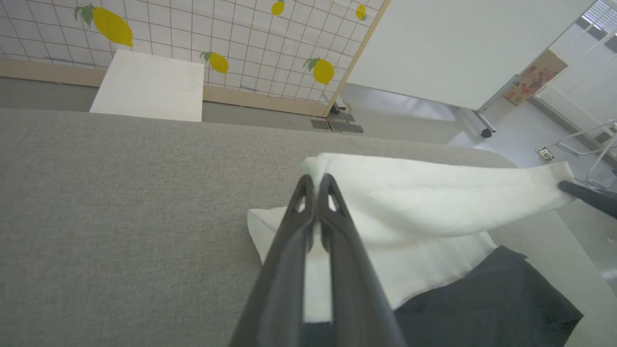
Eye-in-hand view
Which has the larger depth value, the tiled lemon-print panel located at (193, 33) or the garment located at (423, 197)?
tiled lemon-print panel
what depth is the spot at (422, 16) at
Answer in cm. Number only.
94.0
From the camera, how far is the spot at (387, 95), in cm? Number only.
138.6
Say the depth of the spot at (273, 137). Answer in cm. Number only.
33.6
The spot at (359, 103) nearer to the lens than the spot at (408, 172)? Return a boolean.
False
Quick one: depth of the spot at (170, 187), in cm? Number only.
23.3
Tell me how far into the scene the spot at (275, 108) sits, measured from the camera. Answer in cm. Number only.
91.4
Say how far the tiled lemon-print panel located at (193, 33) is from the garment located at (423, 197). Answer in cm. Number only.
72.2
